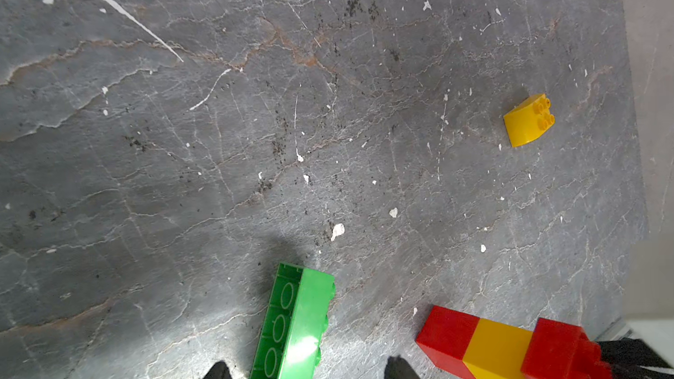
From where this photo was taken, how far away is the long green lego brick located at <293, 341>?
around 14.4 cm

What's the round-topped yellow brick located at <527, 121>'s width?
around 5.0 cm

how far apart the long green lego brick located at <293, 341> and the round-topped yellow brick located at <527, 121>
around 29.6 cm

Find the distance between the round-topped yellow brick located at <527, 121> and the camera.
around 29.1 cm

